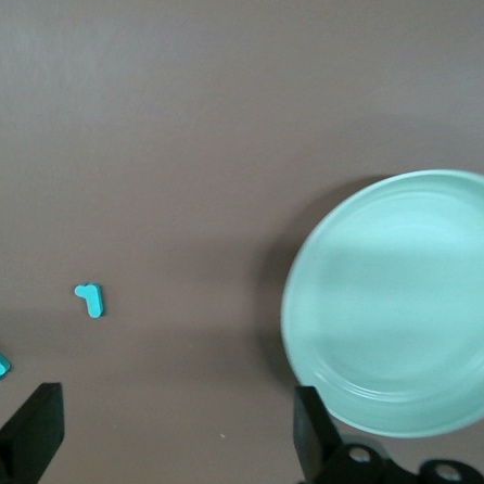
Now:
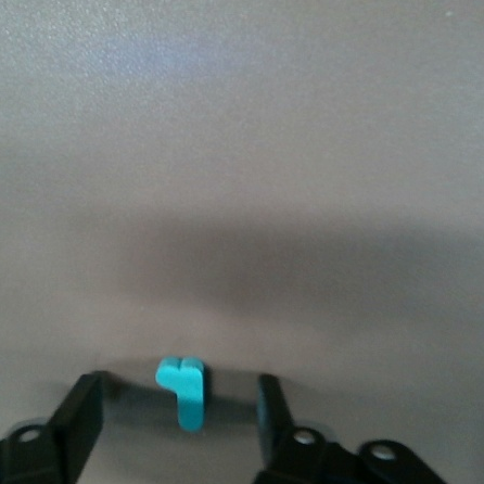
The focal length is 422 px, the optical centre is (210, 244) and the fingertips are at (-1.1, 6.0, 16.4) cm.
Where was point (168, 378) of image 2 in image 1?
[80, 291]
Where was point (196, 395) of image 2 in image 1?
[95, 297]
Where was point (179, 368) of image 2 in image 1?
[86, 286]
